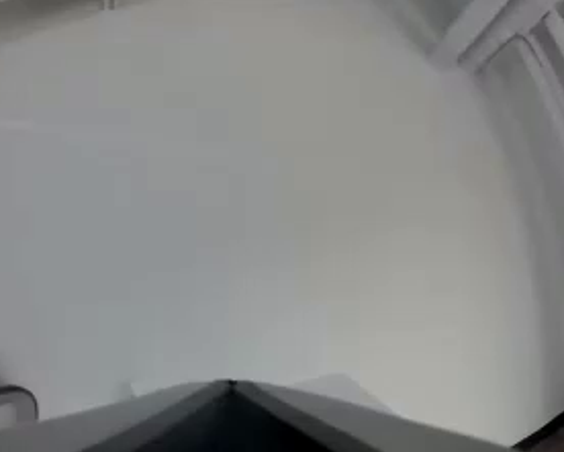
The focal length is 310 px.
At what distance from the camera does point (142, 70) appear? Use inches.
I'd estimate 46.9 inches.

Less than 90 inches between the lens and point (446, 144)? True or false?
true

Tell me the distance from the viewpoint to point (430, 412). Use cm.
Looks like 111.1 centimeters.

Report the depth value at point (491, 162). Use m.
About 1.399 meters.

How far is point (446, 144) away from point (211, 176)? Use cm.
approx 107.9 centimeters

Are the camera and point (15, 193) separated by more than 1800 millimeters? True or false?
false

